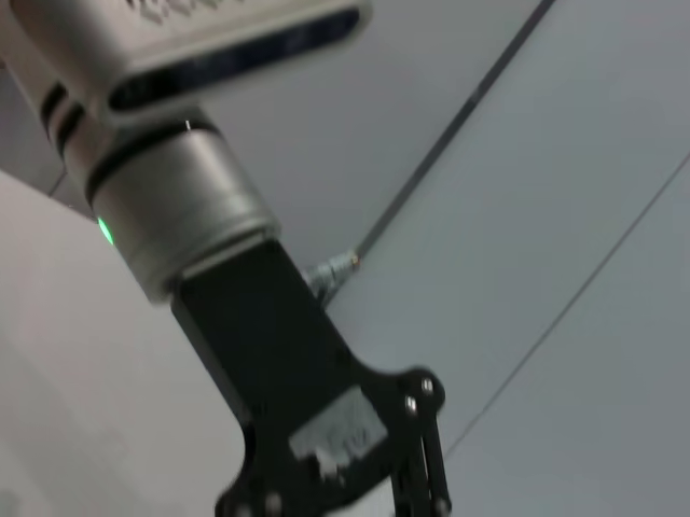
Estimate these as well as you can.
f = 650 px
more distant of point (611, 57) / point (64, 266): Point (611, 57).
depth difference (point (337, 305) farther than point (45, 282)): 36.3 centimeters.
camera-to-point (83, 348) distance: 35.2 centimeters.
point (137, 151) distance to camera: 14.7 centimeters.
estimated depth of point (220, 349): 14.0 centimeters.
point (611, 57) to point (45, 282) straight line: 54.1 centimeters.
